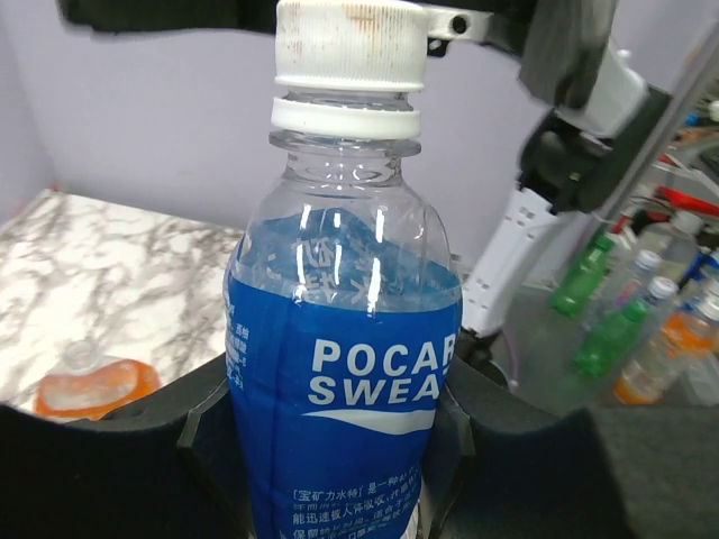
Query: Give the depth of the spot at pixel column 197, row 266 relative to the camera.
[A] 3.42 meters
[B] 1.63 meters
[C] 0.77 meters
[D] 7.20 meters
Result: C
Query: Depth of the spot at pixel column 175, row 387 from the viewer?
[A] 0.09 meters
[B] 0.15 meters
[C] 0.05 meters
Result: A
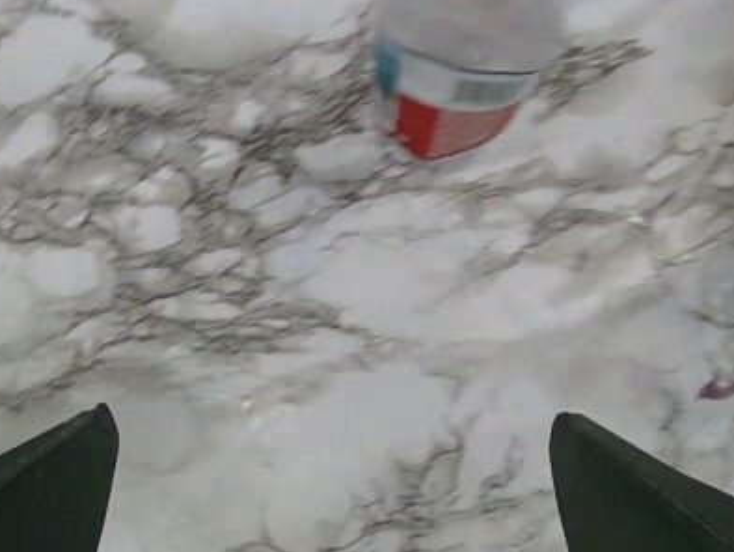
Query: Give the depth of the spot at pixel column 528, row 496 relative to the camera.
[A] 0.10 meters
[B] 0.32 meters
[C] 0.18 meters
Result: B
Query: Depth of the spot at pixel column 312, row 133 from the viewer?
[A] 0.35 meters
[B] 0.18 meters
Result: A
